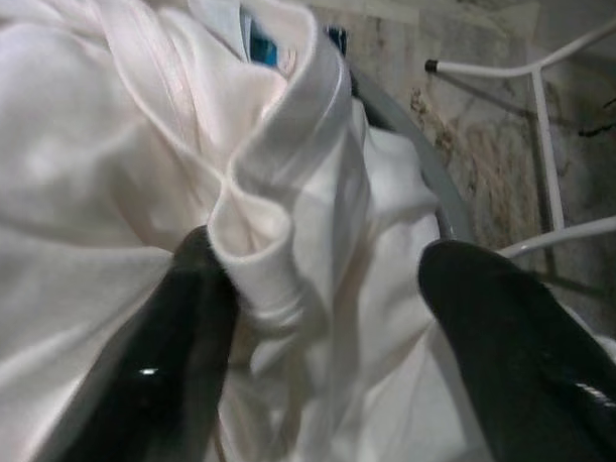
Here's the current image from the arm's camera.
Between pixel (56, 227) and pixel (177, 310), which is at greater depth?
1. pixel (56, 227)
2. pixel (177, 310)
1
Tell me the distance between pixel (108, 149) and pixel (56, 227).
2 cm
Give me the depth of pixel (488, 47).
1. 51 cm
2. 99 cm
3. 191 cm
4. 371 cm
2
What's the camera's distance to pixel (108, 149)?
1. 20 cm
2. 10 cm
3. 5 cm
2
Could you figure out which of pixel (105, 254) and pixel (360, 221) is farther away?
1. pixel (105, 254)
2. pixel (360, 221)
2
Pixel (468, 150) is how far from the camera?
1. 184 cm
2. 91 cm
2
What's the straight distance from pixel (177, 310) over to pixel (360, 221)?
1. 7 cm
2. 4 cm
3. 12 cm
1
how far apart pixel (468, 150) and pixel (488, 47)
1. 29 cm
2. 18 cm
1
